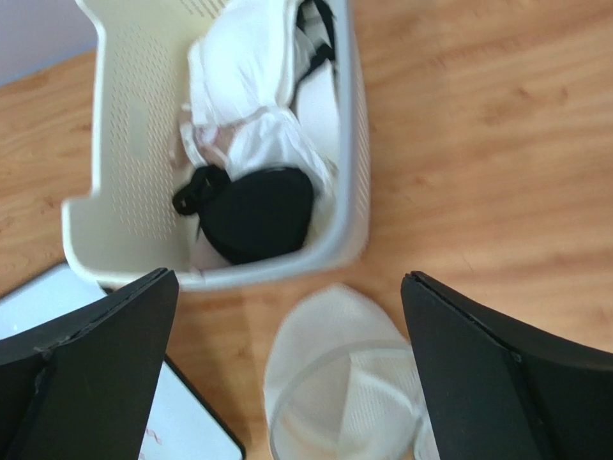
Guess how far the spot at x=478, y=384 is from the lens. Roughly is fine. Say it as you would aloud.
Nine centimetres
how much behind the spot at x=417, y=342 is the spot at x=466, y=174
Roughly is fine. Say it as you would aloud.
Thirty-two centimetres
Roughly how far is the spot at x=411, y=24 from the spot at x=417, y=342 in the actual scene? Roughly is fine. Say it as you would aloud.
Forty-seven centimetres
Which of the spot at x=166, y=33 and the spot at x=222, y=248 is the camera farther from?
The spot at x=166, y=33
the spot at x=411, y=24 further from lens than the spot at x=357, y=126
Yes
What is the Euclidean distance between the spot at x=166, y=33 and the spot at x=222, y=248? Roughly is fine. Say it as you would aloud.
Thirty centimetres
